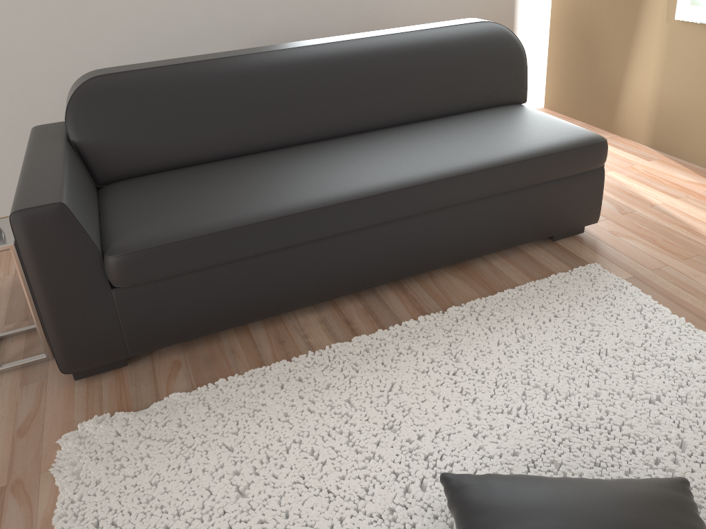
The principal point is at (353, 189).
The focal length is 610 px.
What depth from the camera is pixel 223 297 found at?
207 centimetres

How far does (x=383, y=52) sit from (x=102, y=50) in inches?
58.8

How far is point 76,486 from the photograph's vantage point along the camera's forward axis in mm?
1600

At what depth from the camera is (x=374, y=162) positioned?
2.35m

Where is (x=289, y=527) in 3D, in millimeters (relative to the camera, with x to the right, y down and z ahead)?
(-153, 811, 1452)

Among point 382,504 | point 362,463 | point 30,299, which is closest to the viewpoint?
point 382,504

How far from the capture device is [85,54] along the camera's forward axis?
10.2ft

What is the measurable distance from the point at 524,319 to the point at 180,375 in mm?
1184

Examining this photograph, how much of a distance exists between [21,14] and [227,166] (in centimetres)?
145

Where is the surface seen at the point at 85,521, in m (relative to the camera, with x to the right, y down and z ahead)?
(-0.66, 0.82, 1.50)

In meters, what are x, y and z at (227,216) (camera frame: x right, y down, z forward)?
(-0.42, 0.09, 2.01)

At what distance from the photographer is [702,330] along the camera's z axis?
2.01 m

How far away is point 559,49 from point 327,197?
8.80ft

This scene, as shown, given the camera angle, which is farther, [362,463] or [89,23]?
[89,23]

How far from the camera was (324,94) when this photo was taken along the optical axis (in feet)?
8.58

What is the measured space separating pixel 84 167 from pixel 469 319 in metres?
1.54

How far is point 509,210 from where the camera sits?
95.9 inches

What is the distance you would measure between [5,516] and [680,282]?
233 centimetres

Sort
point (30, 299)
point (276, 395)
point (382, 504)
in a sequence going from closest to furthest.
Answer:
point (382, 504) → point (276, 395) → point (30, 299)

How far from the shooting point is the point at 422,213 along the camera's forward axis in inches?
90.0

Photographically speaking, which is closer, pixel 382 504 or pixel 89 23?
pixel 382 504

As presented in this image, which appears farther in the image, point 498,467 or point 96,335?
point 96,335

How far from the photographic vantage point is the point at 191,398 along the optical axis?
1.87 m
